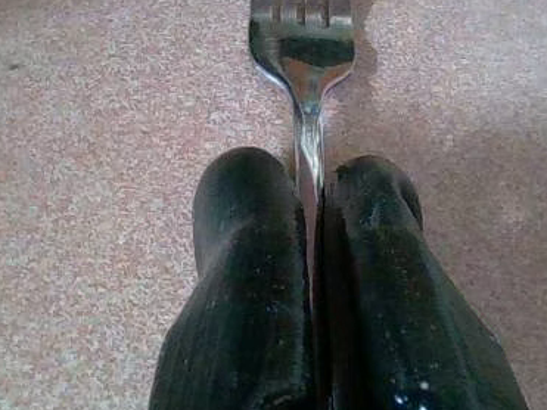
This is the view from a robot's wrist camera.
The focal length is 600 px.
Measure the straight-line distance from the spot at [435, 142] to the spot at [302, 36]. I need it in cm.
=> 4.0 cm.
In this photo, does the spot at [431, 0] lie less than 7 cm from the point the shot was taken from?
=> No.
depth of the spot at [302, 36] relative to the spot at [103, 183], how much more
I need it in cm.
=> 2.3 cm.
